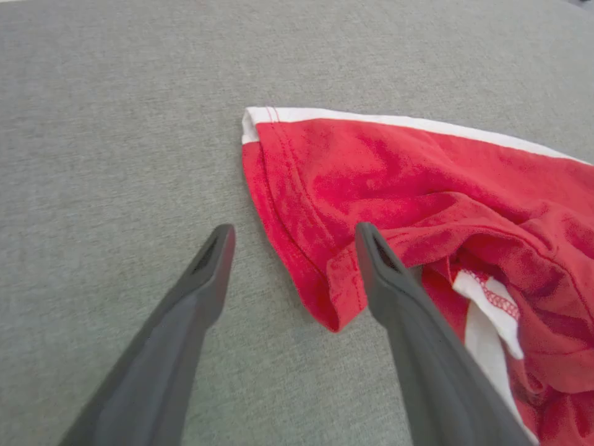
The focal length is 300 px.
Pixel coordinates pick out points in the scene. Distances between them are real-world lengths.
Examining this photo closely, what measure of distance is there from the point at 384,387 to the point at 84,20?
268mm

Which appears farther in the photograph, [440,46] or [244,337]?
[440,46]

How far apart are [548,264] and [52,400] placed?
0.763 feet

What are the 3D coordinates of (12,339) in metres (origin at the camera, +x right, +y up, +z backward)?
(-0.118, -0.049, -0.118)

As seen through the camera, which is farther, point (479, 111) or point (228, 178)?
point (479, 111)

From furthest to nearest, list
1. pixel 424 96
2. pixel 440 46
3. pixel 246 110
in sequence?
pixel 440 46, pixel 424 96, pixel 246 110

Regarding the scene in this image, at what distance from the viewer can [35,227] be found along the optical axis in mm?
131

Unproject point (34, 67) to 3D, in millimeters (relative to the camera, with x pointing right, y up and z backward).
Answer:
(-142, 84, -151)

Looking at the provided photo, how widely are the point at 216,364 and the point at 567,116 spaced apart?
364mm

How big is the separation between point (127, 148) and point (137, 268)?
0.207 feet

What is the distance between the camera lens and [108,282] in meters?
0.134

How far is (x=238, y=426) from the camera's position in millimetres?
135

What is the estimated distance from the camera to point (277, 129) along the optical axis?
0.170 meters

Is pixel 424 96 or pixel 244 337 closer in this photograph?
pixel 244 337

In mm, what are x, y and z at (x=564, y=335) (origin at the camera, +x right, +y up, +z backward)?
(134, -56, -156)

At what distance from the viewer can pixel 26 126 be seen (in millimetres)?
141

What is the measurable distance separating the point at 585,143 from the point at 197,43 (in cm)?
34.8

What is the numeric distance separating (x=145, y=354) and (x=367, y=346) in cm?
12.5

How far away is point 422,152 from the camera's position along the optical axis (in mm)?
176

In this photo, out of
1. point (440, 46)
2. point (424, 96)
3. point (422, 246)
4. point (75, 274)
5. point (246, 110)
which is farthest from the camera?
point (440, 46)

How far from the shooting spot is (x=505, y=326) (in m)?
0.154

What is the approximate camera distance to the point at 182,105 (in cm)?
16.8

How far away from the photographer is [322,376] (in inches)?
5.93
